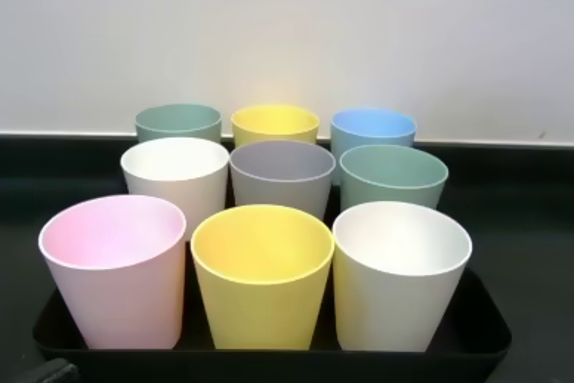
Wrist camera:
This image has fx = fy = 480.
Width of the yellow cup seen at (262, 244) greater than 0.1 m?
No.
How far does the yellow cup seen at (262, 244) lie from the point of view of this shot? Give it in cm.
Roughly 29.3 cm from the viewpoint.
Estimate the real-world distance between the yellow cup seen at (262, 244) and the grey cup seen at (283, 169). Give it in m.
Roughly 0.108 m.
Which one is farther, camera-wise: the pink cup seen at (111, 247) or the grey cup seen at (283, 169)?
The grey cup.
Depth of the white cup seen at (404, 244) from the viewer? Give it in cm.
It's about 30.0 cm away.
